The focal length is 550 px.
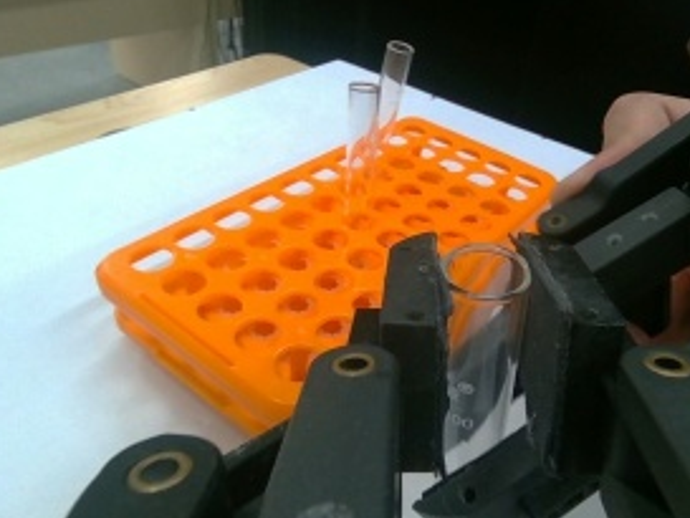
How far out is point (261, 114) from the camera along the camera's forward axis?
489 millimetres

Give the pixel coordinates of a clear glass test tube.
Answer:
(481, 349)

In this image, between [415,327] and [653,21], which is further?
[653,21]

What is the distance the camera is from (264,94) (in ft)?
1.707

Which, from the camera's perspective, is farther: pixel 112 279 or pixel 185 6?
pixel 185 6

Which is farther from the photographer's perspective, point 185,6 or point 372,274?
point 185,6

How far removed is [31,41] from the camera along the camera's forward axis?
1.508 m

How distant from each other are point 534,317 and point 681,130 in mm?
77

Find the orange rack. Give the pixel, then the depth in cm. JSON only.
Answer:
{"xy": [266, 284], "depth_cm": 25.3}

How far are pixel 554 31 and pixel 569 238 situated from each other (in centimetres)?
103.9

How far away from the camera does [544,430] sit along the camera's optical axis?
0.081 m

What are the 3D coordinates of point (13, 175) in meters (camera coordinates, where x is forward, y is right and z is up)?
(0.392, -0.214, 0.054)

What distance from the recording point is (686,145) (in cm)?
12.5

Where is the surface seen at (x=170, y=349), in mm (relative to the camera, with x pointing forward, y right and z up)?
(232, -69, -37)

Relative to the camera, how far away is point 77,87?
212.9cm

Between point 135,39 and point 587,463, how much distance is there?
7.377ft

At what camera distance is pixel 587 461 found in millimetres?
79

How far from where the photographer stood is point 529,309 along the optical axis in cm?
9.2
